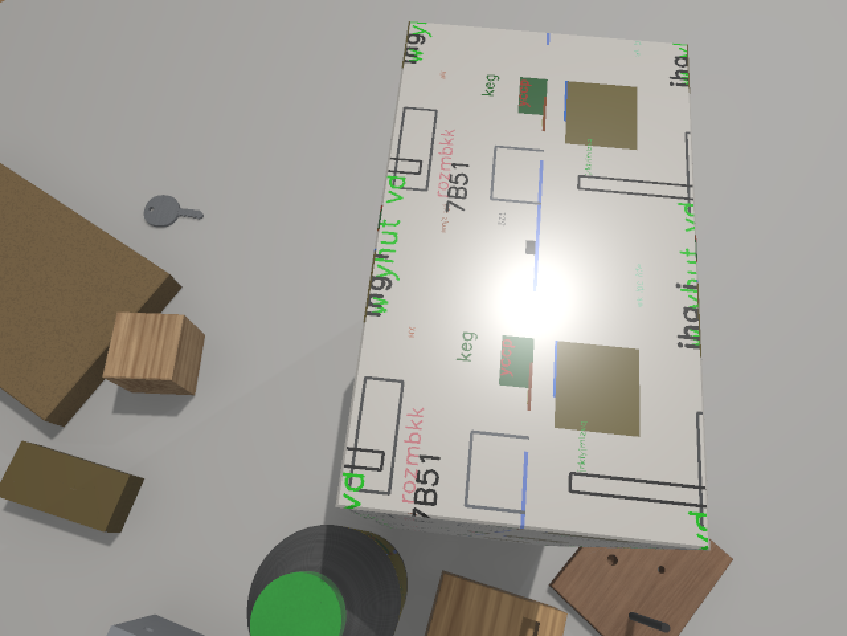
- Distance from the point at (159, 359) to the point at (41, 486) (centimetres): 10.5 centimetres
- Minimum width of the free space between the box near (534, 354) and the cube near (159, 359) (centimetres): 14.1 centimetres
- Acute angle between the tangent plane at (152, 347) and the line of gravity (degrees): 90°
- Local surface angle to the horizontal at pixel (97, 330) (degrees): 0°
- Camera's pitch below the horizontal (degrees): 70°
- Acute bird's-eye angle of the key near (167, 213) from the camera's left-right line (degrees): 7°
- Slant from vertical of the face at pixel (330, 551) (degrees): 26°
